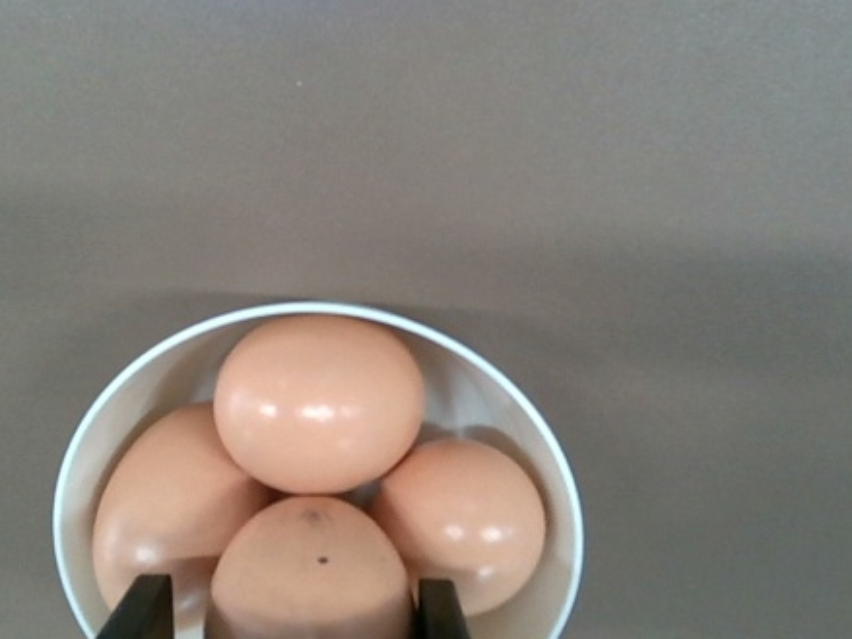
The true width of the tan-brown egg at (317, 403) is 5 cm.
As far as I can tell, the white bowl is 18 cm from the camera.
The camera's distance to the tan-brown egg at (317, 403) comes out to 16 cm.
